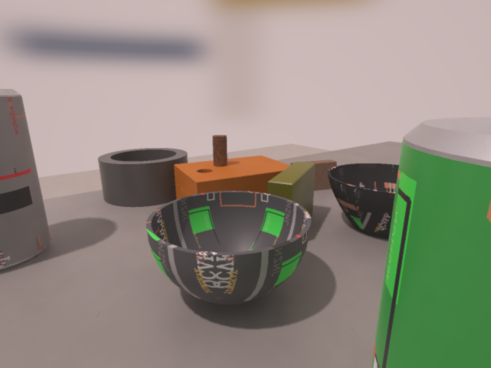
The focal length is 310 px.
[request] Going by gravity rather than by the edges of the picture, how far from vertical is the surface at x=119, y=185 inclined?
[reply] Approx. 0°
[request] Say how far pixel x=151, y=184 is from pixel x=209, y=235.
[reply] Approx. 5.4 in
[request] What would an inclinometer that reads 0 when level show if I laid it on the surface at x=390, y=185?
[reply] Approx. 63°
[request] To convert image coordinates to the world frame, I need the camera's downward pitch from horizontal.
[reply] Approx. 16°
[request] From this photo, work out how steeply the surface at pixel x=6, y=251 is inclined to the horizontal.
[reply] Approx. 90°
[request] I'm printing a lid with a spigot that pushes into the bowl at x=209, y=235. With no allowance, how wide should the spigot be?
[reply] Approx. 3.5 in
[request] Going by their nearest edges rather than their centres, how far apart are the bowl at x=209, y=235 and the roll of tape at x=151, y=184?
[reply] Approx. 5.0 in
